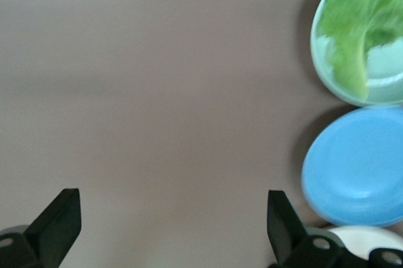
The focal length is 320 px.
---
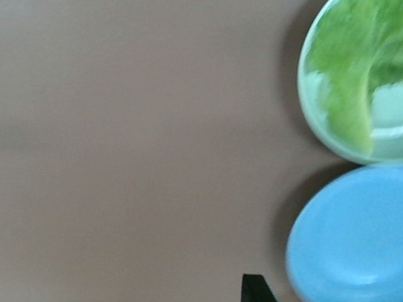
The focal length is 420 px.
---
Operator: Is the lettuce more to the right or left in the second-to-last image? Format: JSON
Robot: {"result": "right"}
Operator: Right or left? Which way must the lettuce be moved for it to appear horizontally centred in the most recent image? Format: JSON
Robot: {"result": "left"}
